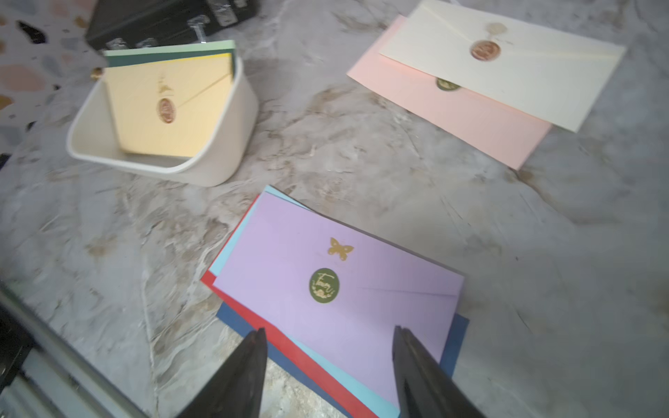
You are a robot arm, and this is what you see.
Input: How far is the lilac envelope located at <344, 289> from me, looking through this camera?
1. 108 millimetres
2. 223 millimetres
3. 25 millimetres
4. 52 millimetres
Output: 2
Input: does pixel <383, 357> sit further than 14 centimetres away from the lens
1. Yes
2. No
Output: 1
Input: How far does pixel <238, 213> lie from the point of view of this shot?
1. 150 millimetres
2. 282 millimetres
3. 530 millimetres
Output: 2
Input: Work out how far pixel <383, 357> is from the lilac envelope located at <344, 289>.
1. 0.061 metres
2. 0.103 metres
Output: 1
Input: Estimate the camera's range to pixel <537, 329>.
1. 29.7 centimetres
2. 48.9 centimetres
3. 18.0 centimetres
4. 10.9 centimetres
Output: 3
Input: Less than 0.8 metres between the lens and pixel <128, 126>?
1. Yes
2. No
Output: 1
